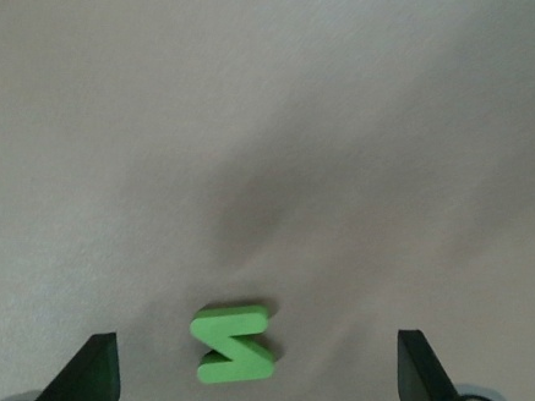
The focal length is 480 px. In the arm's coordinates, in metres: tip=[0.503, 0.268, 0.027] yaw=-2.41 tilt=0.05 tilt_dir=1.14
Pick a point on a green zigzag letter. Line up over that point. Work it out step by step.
Green zigzag letter: at (239, 358)
Going straight down, the gripper lands at: (266, 300)
Offset right in the image: about -0.011 m
Offset up in the image: about -0.023 m
Image right, in the arm's axes = (cos(yaw), sin(yaw)) = (cos(-2.41), sin(-2.41)) = (-0.744, -0.668)
Image up, in the arm's axes = (-sin(yaw), cos(yaw)) = (0.668, -0.744)
Move = offset right * image right + offset up * image up = -0.011 * (-0.744, -0.668) + (-0.023) * (0.668, -0.744) = (-0.007, 0.024) m
Goal = tip + move = (0.503, 0.268) + (-0.007, 0.024) = (0.496, 0.292) m
Length of the move = sqrt((-0.007)^2 + 0.024^2) = 0.025 m
Lined up to begin with (within 0.02 m)? 0.025 >= 0.02, so no
